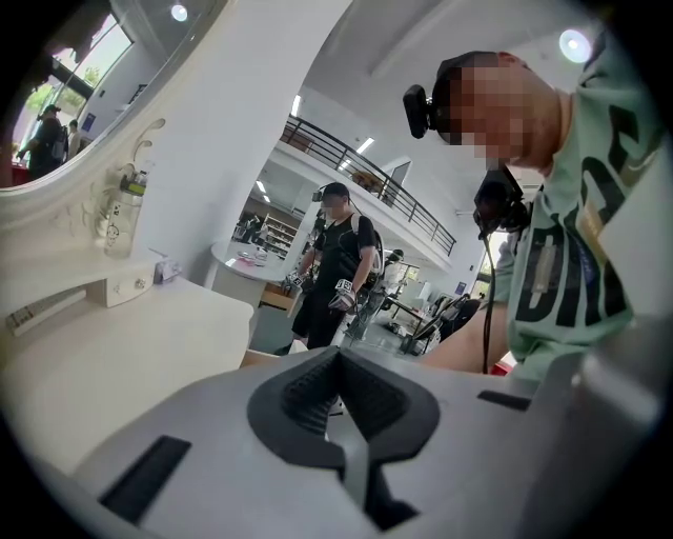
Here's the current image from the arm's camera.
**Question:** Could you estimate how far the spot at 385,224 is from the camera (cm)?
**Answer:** Roughly 423.3 cm from the viewpoint.

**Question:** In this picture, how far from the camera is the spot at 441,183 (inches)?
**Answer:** 194.4 in from the camera.

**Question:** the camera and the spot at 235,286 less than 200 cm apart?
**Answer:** Yep

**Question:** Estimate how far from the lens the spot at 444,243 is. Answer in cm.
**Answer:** 552.2 cm or so.

